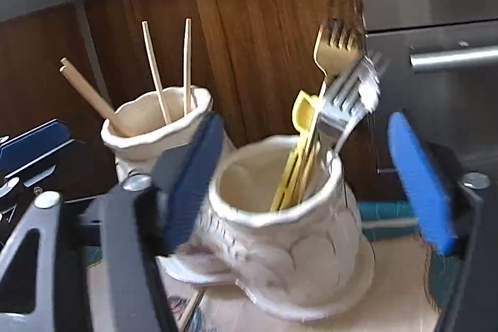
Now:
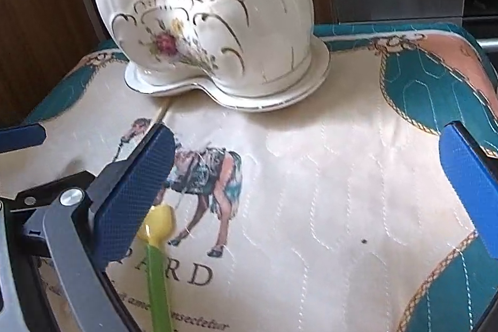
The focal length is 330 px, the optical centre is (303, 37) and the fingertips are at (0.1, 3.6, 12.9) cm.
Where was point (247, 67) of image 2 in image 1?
[292, 294]
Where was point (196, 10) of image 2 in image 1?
[238, 250]
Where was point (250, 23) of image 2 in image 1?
[297, 268]
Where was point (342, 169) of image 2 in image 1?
out of view
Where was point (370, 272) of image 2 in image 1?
out of view
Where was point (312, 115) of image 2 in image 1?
[354, 318]
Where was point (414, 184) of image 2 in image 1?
out of view
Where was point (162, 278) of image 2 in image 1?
out of view
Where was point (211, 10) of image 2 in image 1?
[254, 254]
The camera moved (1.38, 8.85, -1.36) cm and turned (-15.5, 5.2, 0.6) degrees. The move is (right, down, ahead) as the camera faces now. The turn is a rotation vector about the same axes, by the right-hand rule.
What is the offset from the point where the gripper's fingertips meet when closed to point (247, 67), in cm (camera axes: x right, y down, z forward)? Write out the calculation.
Match in image 1: (292, 294)
Lens distortion: too large to triangulate
Estimated depth ~ 20.0 cm
Right of the camera = (x - centre x) * depth / focal length = (247 - 303) * 20.0 / 330 = -3.4 cm
Down from the camera = (y - centre y) * depth / focal length = (67 - 37) * 20.0 / 330 = 1.8 cm
From the fingertips = (right, down, depth) - fingertips = (-3.4, 1.8, 20.0) - (0.1, 3.6, 12.9) = (-3.5, -1.8, 7.1) cm
Would the fingertips close on that exact spot? no
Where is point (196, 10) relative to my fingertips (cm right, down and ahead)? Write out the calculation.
Match in image 1: (238, 250)
Lens distortion: too large to triangulate
Estimated depth ~ 18.7 cm
Right of the camera ~ -6.3 cm
Down from the camera ~ -1.5 cm
From the fingertips = (right, down, depth) - fingertips = (-6.3, -1.5, 18.7) - (0.1, 3.6, 12.9) = (-6.4, -5.1, 5.8) cm
Would the fingertips close on that exact spot? no
